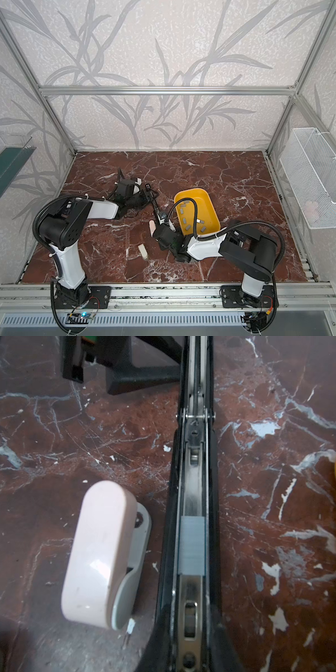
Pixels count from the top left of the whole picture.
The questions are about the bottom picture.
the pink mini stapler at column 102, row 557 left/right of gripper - Left
